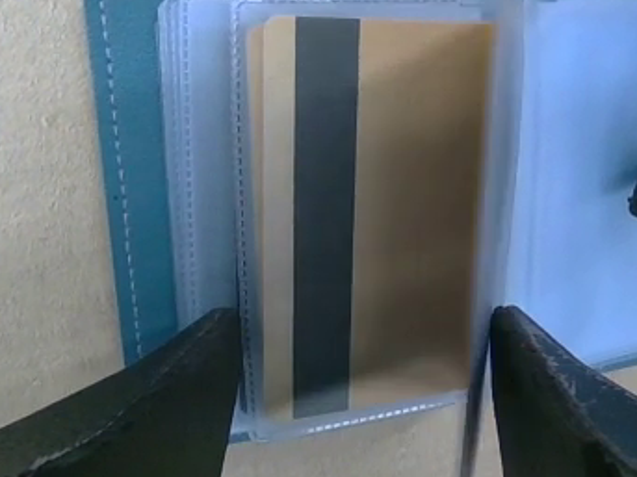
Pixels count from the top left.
Measured in 3D, the distance from the spot at column 305, row 101 to the spot at column 80, row 101 is 43 mm.
Along the camera's viewing axis, the spot at column 305, row 101 is 146 mm out.
As for the spot at column 351, row 201 and the spot at column 608, row 260, the farther away is the spot at column 608, row 260.
